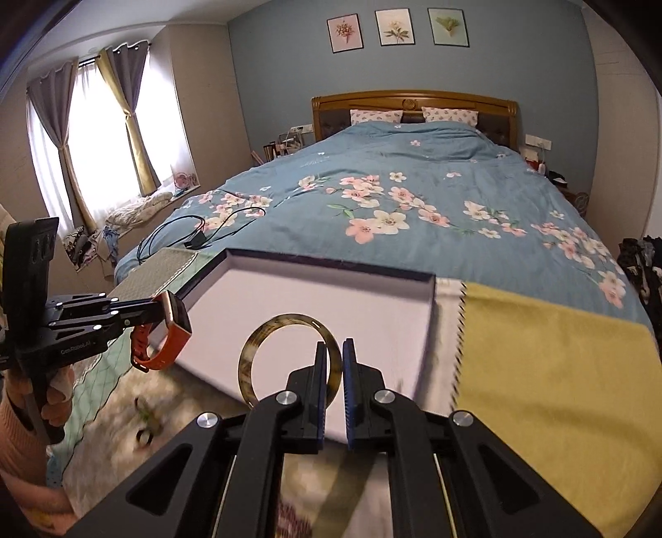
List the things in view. Bed, pillows, floral quilt, curtains, three framed pictures, white box, bangle, watch, grippers, black cable
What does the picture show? A gripper holds a ring-shaped bangle over a shallow white box at the foot of a bed, while another gripper on the left holds a watch with an orange strap.
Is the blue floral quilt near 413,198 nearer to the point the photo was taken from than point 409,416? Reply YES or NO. NO
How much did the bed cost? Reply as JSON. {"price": null, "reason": "can't tell from the photo"}
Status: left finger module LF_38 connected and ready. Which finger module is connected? The connected finger module is LF_38.
